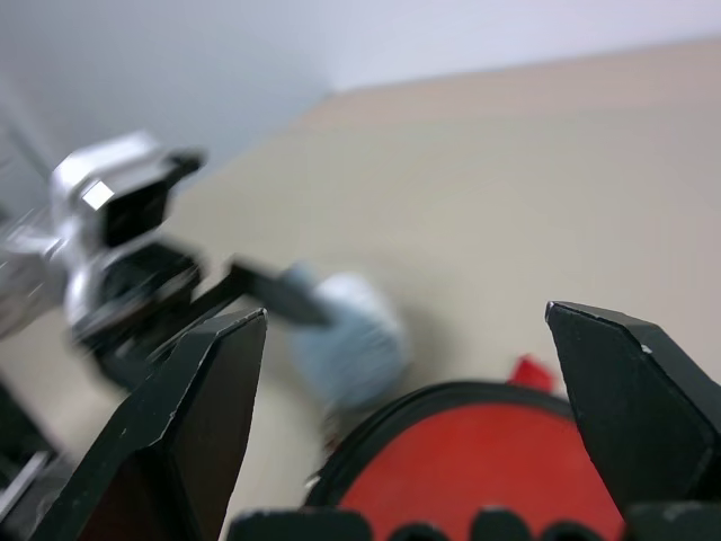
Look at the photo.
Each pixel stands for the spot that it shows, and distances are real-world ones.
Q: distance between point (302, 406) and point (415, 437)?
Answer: 7.8 cm
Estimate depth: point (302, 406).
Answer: 26.9 cm
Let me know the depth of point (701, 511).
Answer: 4.9 cm
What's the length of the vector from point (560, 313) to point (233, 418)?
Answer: 7.2 cm
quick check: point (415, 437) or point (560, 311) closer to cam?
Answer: point (560, 311)
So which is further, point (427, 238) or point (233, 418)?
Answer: point (427, 238)
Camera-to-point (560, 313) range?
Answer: 9.8 cm
